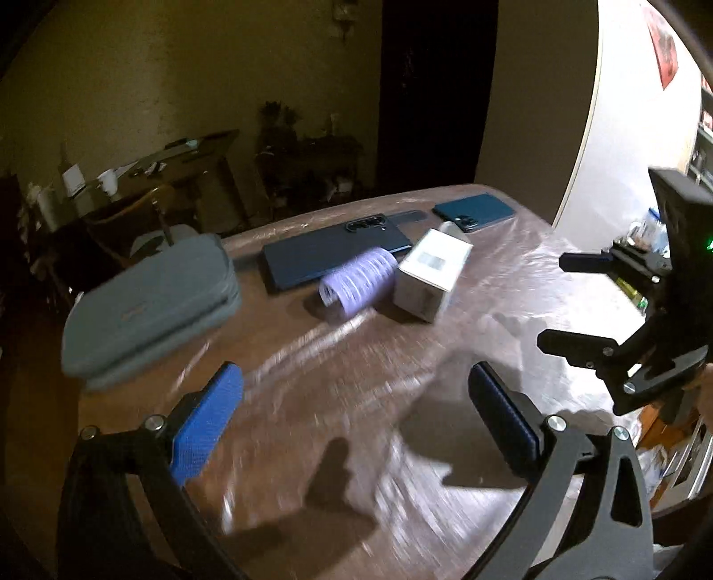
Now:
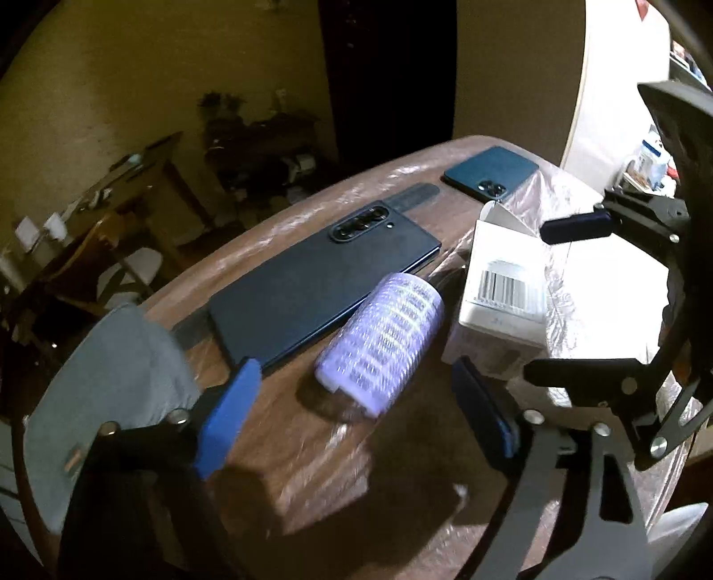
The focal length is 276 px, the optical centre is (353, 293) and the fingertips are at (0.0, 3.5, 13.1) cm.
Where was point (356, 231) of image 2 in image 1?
[362, 227]
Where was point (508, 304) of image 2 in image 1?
[432, 268]
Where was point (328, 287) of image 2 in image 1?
[337, 252]
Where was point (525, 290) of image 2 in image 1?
[445, 264]
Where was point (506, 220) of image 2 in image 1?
[453, 232]
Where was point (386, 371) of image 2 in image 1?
[356, 288]
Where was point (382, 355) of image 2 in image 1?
[355, 279]
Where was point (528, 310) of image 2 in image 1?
[443, 273]
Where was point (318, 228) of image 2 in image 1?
[340, 222]
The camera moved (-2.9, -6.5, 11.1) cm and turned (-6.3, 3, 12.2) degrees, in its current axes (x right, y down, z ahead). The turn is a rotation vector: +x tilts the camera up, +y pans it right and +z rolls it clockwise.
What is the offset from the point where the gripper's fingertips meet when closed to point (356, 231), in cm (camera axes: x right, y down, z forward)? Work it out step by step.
Same point in image 1: (362, 227)
Lens distortion: small
Corrected for the turn = (362, 227) rotated by (6.3, -3, -12.2) degrees = (330, 195)
Disparity in y = 195 - 231 = -36 px
Pixels from centre = 195 - 293 = -98 px
Depth = (focal length · move down - pixels from centre · move ahead) / disparity = (276 · (-6.5) - (-98) · 11.1) / (-36) = (-1794 - (-1087.8)) / (-36) = -706.2 / (-36) = 19.6 cm
Right of the camera = (x - centre x) · depth / focal length = (356 - 353) · 19.6 / 276 = 0.2 cm
Down from the camera = (y - centre y) · depth / focal length = (231 - 293) · 19.6 / 276 = -4.4 cm
From the fingertips = (right, down, depth) - fingertips = (0.2, -4.4, 19.6) - (0.0, 3.5, 13.1) = (0.2, -7.9, 6.5) cm
If I closed now, would that point be between the fingertips? no
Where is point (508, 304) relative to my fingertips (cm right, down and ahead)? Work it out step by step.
Same point in image 1: (432, 268)
Lens distortion: too large to triangulate
Depth by eye ≈ 11.9 cm
Right of the camera ≈ 7.5 cm
Down from the camera ≈ 0.6 cm
From the fingertips = (right, down, depth) - fingertips = (7.5, 0.6, 11.9) - (0.0, 3.5, 13.1) = (7.5, -2.9, -1.2) cm
If I closed now, would that point be between the fingertips? no
